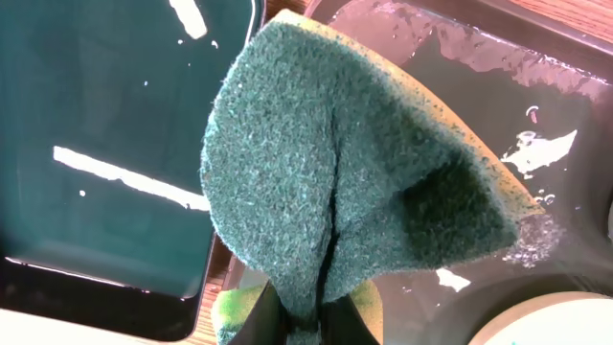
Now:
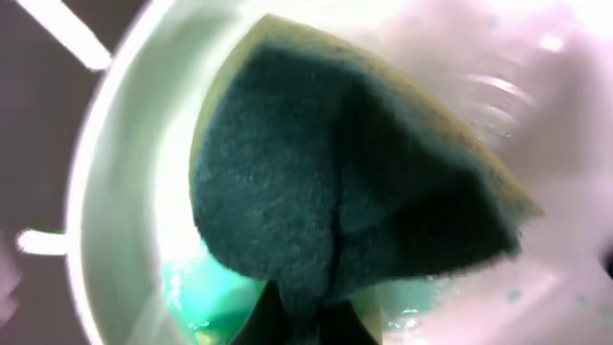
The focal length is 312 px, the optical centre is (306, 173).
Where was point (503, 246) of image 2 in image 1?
[488, 249]
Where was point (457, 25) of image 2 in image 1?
[499, 158]
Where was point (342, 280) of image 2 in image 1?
on the gripper
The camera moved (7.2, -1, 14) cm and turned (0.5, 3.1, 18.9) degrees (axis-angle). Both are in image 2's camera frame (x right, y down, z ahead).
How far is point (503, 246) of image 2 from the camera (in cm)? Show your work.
In image 1: (488, 249)
Lens distortion: small
Without the rotation = (488, 249) rotated by (-0.5, -3.1, -18.9) degrees = (481, 191)
Disparity in y = 191 - 246 = -55 px
Pixels from centre = 191 - 173 = 18 px
Depth = (focal length · move down - pixels from centre · move ahead) / disparity = (312 · (-1) - 18 · 14) / (-55) = (-312 - 252) / (-55) = -564 / (-55) = 10.3 cm
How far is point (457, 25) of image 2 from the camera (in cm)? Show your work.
In image 1: (499, 158)
Lens distortion: small
Without the rotation = (499, 158) rotated by (-0.5, -3.1, -18.9) degrees = (462, 104)
Disparity in y = 104 - 25 = 79 px
Pixels from centre = 104 - 173 = -69 px
Depth = (focal length · move down - pixels from centre · move ahead) / disparity = (312 · (-1) - (-69) · 14) / 79 = (-312 - (-966)) / 79 = 654 / 79 = 8.3 cm
